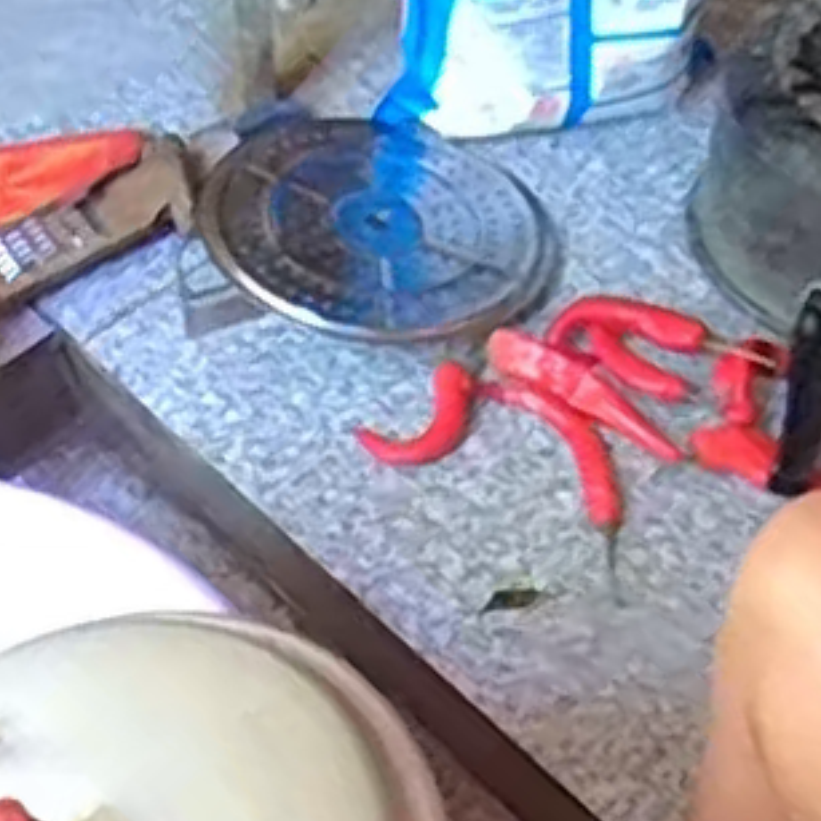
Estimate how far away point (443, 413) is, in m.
1.01
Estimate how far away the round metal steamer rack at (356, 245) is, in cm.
110.3
